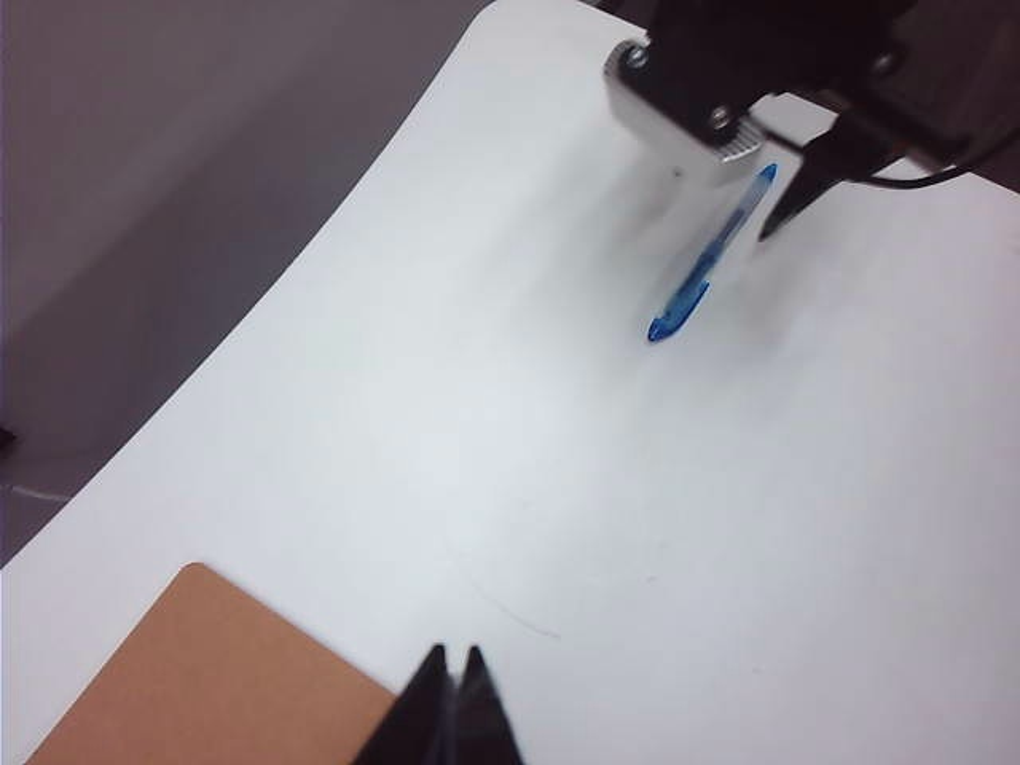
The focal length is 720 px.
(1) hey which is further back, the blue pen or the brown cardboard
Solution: blue pen
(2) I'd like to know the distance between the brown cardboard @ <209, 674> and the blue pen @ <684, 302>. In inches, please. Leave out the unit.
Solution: 12.0
